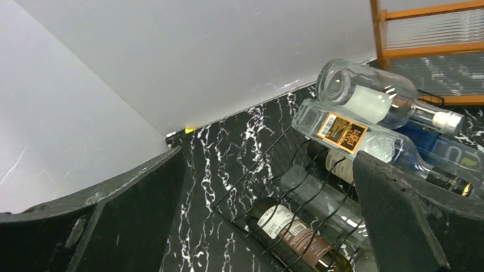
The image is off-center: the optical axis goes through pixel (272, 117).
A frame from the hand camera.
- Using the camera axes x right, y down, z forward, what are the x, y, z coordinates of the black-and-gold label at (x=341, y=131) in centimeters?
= (10.8, 2.1, 44.2)
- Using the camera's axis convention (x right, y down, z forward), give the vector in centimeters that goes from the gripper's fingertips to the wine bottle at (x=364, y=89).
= (17.0, -7.0, 36.4)
